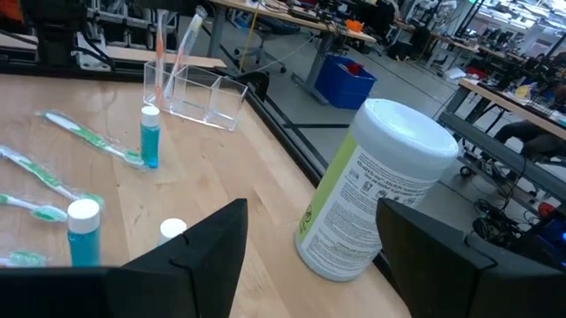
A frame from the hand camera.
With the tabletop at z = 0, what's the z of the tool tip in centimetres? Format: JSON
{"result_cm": 23.3}
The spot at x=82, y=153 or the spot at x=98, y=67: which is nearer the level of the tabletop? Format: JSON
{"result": "spot at x=82, y=153"}
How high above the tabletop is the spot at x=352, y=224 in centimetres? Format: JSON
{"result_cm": 10.3}
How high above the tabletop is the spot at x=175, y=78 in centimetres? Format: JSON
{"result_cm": 6.6}
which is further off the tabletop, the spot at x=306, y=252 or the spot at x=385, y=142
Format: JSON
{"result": "spot at x=385, y=142"}
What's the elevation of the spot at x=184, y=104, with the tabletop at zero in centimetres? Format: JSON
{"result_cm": 2.2}
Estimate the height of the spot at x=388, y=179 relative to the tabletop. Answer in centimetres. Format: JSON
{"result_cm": 17.0}
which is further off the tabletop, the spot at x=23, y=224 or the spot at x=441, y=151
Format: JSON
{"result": "spot at x=441, y=151"}
